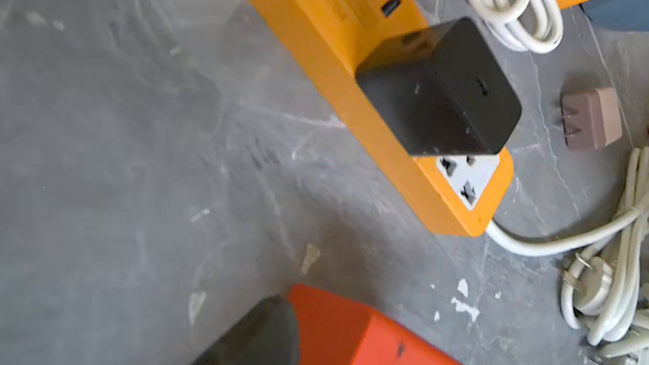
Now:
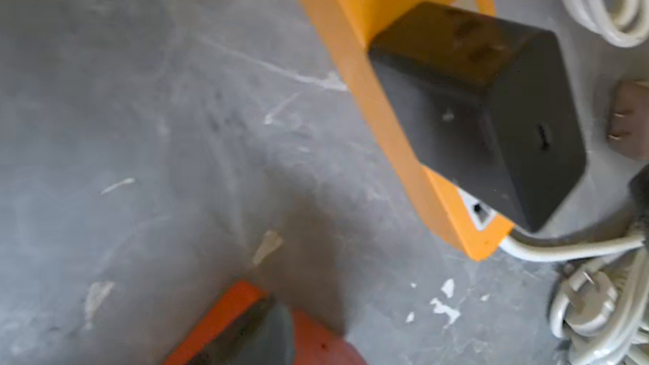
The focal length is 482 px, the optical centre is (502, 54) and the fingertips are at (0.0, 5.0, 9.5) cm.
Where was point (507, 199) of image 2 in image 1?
[468, 131]
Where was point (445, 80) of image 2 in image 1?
[407, 66]
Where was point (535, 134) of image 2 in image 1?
[475, 85]
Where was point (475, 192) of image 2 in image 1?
[450, 147]
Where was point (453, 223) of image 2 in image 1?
[447, 205]
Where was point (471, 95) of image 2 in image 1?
[425, 66]
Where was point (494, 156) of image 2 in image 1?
[450, 99]
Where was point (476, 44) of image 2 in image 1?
[419, 43]
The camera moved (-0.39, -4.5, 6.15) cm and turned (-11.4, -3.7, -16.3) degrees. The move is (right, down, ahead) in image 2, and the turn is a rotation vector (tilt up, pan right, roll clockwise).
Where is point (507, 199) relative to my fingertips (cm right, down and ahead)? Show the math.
Match in image 1: (468, 131)
Lens distortion: small
With the camera's turn undone = (468, 131) rotated by (11.4, 3.7, 16.3) degrees = (493, 28)
Disparity in y = 28 − 199 = -171 px
Pixels from centre = 28 − 54 = -26 px
Depth = (focal length × move down − pixels from centre × move ahead) / disparity = (482 × (-4.5) − (-26) × 6.15) / (-171) = (-2169 − (-159.9)) / (-171) = -2009.1 / (-171) = 11.7 cm
Right of the camera ≈ 0.1 cm
Down from the camera ≈ 3.3 cm
Offset = (right, down, depth) − fingertips = (0.1, 3.3, 11.7) − (0.0, 5.0, 9.5) = (0.1, -1.7, 2.2) cm
Between the fingers? no
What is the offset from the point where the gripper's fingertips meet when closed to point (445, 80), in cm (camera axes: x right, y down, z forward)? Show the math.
Match in image 1: (407, 66)
Lens distortion: small
With the camera's turn undone = (407, 66) rotated by (11.4, 3.7, 16.3) degrees = (451, -52)
Disparity in y = -52 − 80 = -132 px
Pixels from centre = -52 − 54 = -106 px
Depth = (focal length × move down − pixels from centre × move ahead) / disparity = (482 × (-4.5) − (-106) × 6.15) / (-132) = (-2169 − (-651.9)) / (-132) = -1517.1 / (-132) = 11.5 cm
Right of the camera = (x − centre x) × depth / focal length = (445 − 502) × 11.5 / 482 = -1.4 cm
Down from the camera = (y − centre y) × depth / focal length = (80 − 54) × 11.5 / 482 = 0.6 cm
Offset = (right, down, depth) − fingertips = (-1.4, 0.6, 11.5) − (0.0, 5.0, 9.5) = (-1.4, -4.4, 2.0) cm
Between the fingers? no
